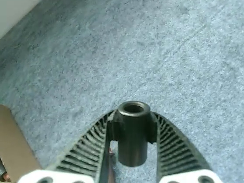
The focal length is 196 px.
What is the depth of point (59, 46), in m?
0.326
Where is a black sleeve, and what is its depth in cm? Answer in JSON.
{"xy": [132, 135], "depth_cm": 11.0}
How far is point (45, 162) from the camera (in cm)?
24.9
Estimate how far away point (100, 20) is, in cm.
32.0
